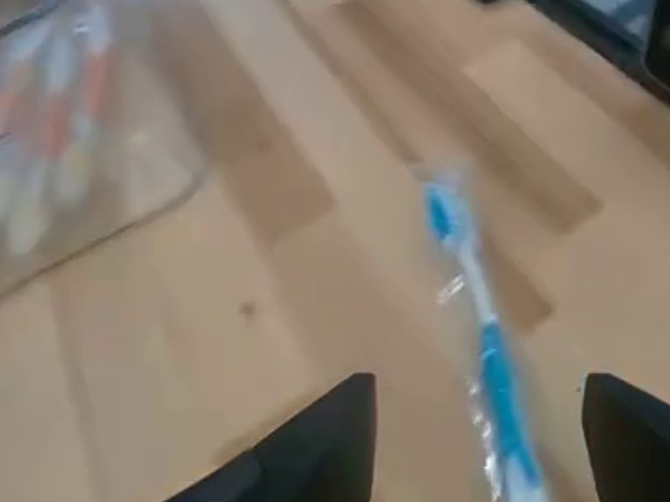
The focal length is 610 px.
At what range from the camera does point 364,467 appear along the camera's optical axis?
8.9 centimetres

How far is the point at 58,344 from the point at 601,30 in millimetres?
290

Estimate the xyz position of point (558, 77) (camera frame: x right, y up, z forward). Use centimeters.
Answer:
(10.5, 8.2, 27.7)

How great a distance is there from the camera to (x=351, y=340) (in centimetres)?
23.4

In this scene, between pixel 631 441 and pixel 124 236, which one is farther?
pixel 124 236

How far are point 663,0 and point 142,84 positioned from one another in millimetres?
284

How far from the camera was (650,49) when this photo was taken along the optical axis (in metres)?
0.235

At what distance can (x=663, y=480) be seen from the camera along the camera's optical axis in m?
0.070

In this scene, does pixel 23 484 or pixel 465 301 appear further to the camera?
pixel 23 484

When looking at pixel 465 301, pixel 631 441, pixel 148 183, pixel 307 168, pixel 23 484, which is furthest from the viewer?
pixel 148 183

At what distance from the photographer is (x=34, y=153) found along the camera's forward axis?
0.363 metres

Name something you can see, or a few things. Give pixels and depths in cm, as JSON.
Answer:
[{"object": "brush", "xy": [488, 392], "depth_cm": 20.2}]

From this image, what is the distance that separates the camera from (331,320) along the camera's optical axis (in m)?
0.243

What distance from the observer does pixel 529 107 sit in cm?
27.2

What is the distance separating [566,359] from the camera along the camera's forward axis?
0.658 feet

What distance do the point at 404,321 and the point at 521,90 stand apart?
12.9 cm

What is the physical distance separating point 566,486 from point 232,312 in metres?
0.150

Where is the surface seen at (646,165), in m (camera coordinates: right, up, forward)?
(0.127, 0.036, 0.233)
